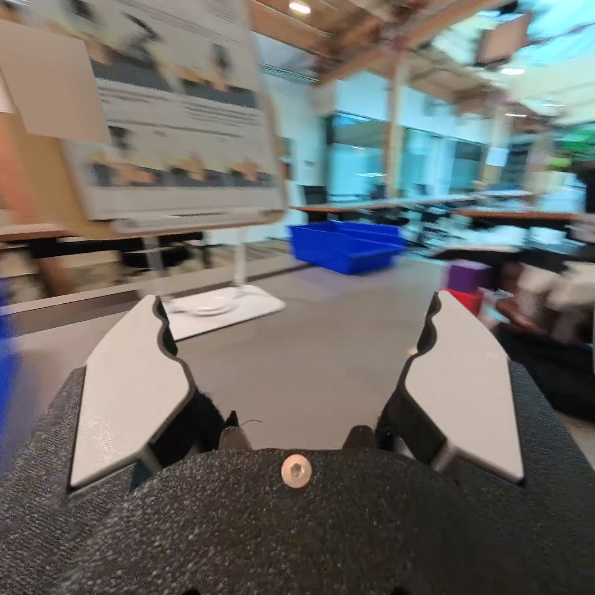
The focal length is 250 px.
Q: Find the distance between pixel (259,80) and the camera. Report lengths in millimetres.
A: ~417mm.
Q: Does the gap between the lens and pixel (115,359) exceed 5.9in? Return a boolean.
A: False
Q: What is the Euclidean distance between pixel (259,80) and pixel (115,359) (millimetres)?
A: ~509mm.
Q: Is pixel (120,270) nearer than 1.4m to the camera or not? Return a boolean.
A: False
